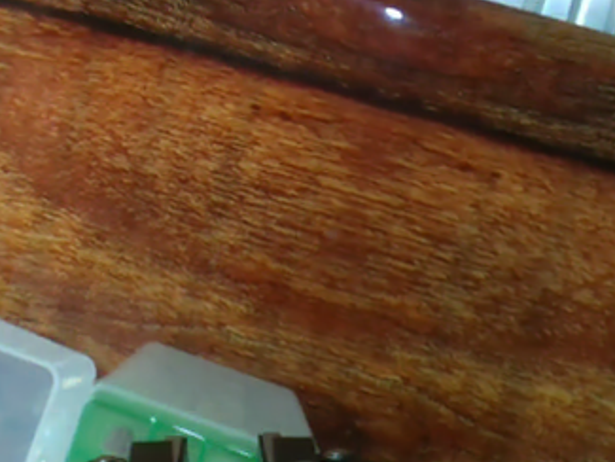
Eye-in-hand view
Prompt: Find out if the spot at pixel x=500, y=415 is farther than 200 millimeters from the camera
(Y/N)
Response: Y

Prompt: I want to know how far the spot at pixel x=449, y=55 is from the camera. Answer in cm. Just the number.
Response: 41.4

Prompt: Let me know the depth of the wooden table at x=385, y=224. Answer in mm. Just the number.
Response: 415

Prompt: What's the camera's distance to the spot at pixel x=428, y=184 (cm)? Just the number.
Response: 41.5

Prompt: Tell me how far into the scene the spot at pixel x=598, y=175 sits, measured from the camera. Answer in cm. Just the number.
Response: 41.9

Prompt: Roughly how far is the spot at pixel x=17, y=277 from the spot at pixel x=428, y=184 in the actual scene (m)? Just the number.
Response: 0.203

